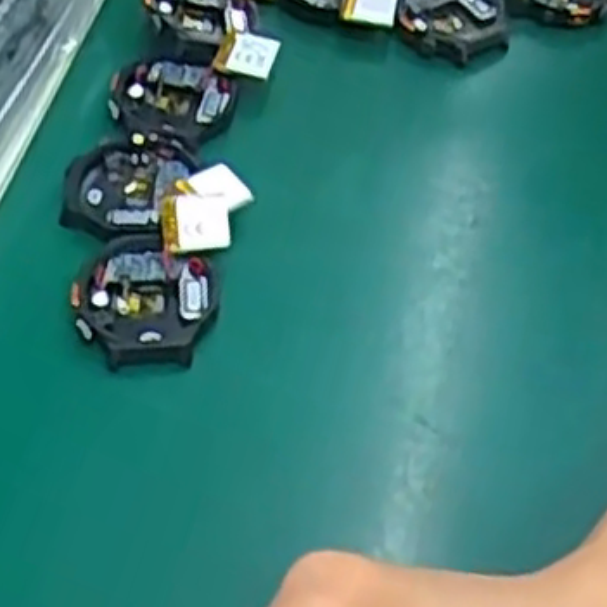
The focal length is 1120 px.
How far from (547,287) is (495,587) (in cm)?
19.9

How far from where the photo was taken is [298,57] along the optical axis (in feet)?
1.602

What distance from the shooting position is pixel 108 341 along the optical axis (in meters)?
0.388

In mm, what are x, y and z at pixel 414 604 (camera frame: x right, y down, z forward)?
(24, 65, 240)

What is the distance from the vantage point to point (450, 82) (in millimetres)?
482

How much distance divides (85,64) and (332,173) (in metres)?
0.131

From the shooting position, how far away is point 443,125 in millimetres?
462

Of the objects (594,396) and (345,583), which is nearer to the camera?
(345,583)

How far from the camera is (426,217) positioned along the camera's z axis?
43.7cm

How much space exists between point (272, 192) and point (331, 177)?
2.6 centimetres

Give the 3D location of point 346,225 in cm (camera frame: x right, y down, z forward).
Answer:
(1.7, -3.0, 43.2)

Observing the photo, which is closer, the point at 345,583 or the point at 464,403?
the point at 345,583

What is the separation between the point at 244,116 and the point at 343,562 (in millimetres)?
257

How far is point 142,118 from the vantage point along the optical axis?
45.4 cm

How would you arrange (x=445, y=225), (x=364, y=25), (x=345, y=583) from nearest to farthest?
(x=345, y=583), (x=445, y=225), (x=364, y=25)

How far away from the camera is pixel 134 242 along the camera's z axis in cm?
41.4

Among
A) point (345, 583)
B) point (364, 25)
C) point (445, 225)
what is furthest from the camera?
point (364, 25)

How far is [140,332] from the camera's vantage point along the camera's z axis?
0.395 meters

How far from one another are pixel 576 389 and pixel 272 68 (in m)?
0.185

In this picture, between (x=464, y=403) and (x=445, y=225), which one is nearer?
(x=464, y=403)

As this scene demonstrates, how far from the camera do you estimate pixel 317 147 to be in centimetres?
45.6

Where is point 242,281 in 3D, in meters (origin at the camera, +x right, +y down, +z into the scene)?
(-0.022, -0.008, 0.409)

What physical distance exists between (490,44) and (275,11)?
0.096 m
